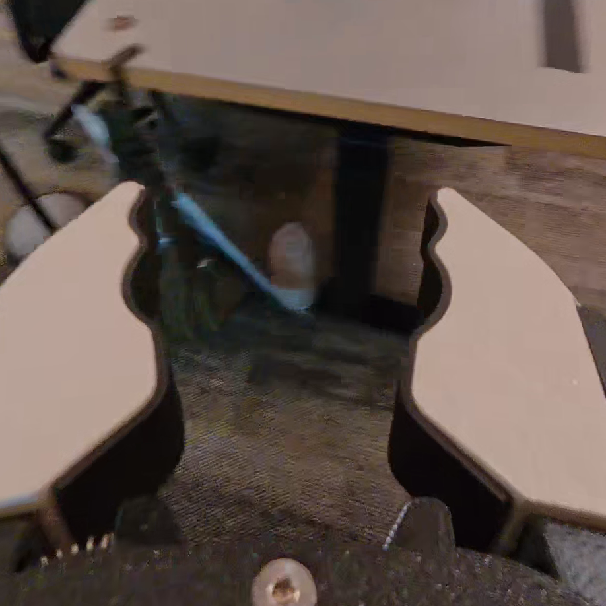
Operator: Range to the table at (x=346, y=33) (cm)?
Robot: 60.2 centimetres.
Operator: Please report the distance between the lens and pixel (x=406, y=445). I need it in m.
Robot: 0.077 metres.
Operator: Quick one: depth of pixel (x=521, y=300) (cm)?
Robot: 9.2 centimetres.
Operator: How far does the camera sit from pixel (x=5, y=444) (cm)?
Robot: 6.8 centimetres.
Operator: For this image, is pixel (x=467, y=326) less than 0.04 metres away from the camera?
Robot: No.
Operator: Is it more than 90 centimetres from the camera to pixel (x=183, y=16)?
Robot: No.
